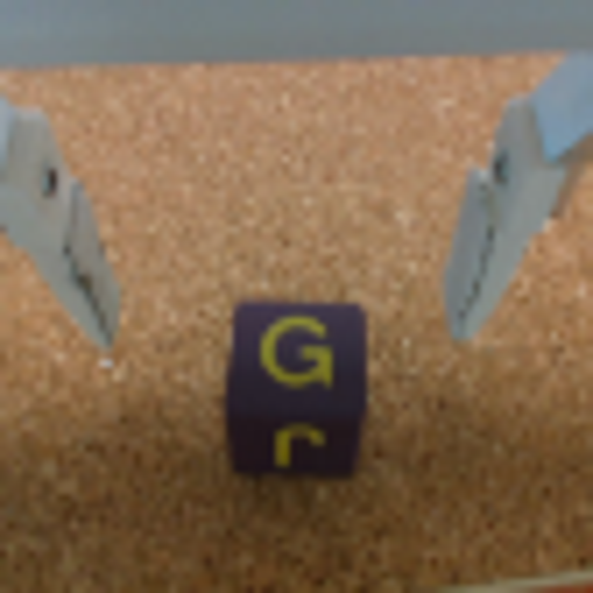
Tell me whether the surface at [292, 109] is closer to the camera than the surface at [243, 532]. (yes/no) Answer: no
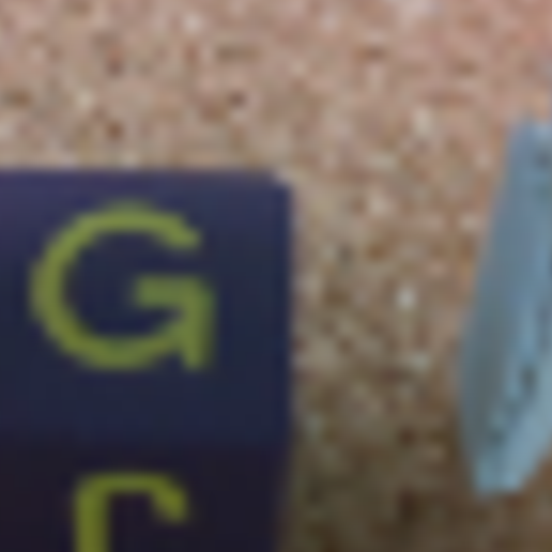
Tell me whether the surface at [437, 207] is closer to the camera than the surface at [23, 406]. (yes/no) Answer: no
